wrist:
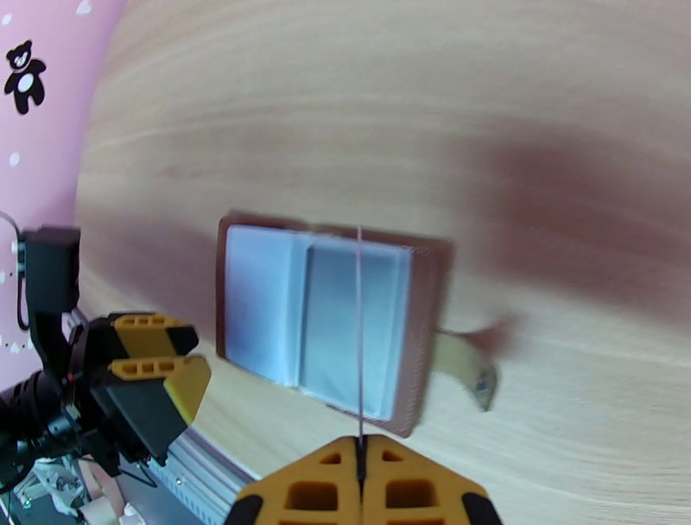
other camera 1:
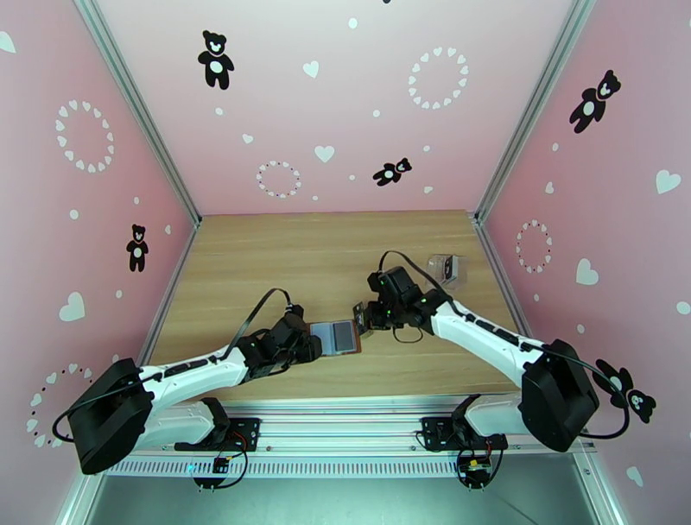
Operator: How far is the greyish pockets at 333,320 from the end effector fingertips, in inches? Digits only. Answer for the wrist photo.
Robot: 4.3
